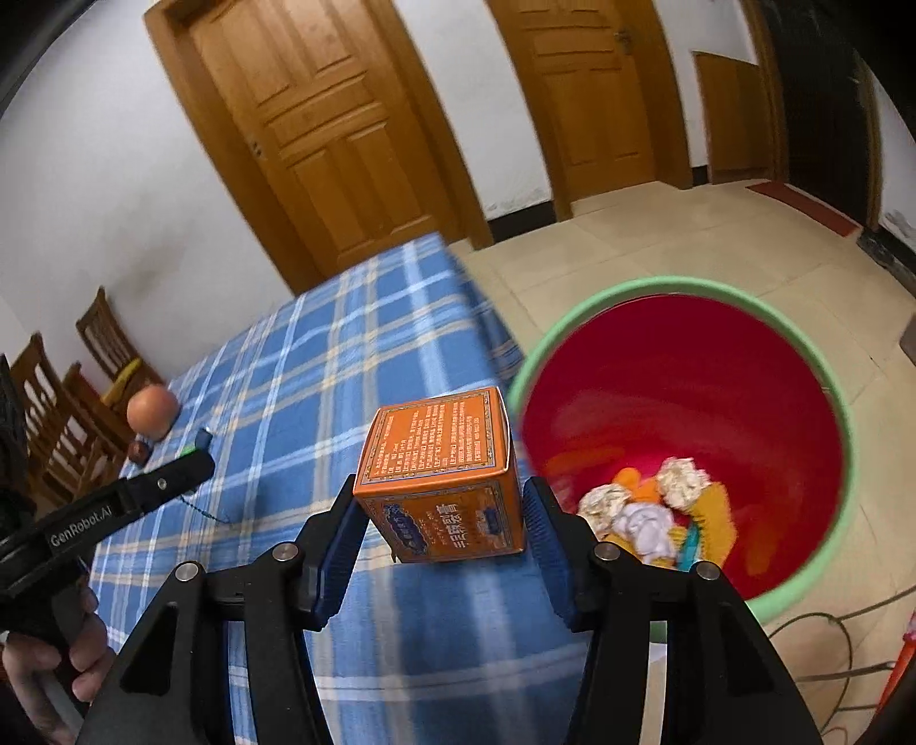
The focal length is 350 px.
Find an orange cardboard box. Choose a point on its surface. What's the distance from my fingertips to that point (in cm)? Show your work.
Where the fingertips would meet: at (453, 489), depth ~ 12.9 cm
Orange cardboard box: at (444, 473), depth ~ 9.7 cm
Ahead = object depth - fingertip depth = 9.7 - 12.9 = -3.2 cm
Right of the fingertips ~ -0.3 cm
Down from the fingertips ~ -1.4 cm
Distance = sqrt(ahead**2 + right**2 + down**2) = sqrt((-3.2)**2 + (-0.3)**2 + (-1.4)**2) = 3.5 cm
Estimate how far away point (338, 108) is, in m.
1.174
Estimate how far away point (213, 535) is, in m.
0.204
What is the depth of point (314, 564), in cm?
7.1
